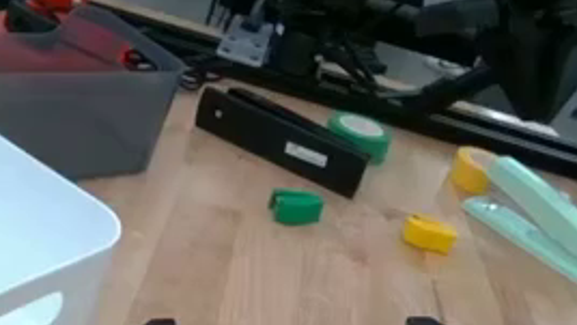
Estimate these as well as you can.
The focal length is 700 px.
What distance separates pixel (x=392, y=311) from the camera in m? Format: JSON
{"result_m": 0.447}
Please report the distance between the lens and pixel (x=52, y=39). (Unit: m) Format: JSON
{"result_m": 0.578}
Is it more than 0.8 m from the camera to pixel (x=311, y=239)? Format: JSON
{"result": false}
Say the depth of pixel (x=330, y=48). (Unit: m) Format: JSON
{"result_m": 0.793}
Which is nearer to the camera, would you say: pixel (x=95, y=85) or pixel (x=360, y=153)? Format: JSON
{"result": "pixel (x=95, y=85)"}
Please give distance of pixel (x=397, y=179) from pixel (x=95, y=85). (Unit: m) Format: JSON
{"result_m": 0.308}
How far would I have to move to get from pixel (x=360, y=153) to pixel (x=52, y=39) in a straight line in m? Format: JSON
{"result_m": 0.273}
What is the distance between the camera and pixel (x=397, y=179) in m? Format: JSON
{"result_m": 0.646}
